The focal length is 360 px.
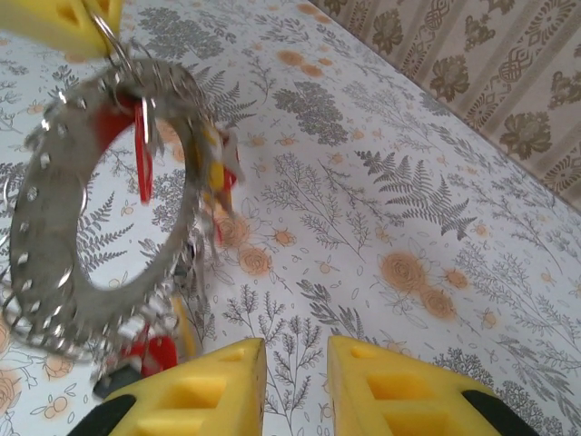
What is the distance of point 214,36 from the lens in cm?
53.1

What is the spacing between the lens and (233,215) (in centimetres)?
34.4

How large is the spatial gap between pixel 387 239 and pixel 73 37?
308mm

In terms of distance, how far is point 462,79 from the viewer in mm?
531

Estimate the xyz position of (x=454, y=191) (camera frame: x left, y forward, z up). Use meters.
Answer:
(-0.194, 0.425, 0.032)

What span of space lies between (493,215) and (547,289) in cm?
9.5

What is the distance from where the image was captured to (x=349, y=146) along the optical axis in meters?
0.436

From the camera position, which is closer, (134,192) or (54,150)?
(54,150)

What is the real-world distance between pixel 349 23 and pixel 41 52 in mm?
498

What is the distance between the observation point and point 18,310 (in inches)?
4.86

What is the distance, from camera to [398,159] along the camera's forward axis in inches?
17.35

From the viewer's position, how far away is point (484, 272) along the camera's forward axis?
1.179 ft

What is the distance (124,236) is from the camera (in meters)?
0.309

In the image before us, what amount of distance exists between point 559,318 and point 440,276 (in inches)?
4.85

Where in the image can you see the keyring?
(41,227)

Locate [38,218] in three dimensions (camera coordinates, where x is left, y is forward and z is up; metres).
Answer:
(0.085, 0.117, 0.000)

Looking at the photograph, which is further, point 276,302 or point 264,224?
point 264,224

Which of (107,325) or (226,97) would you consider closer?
(107,325)
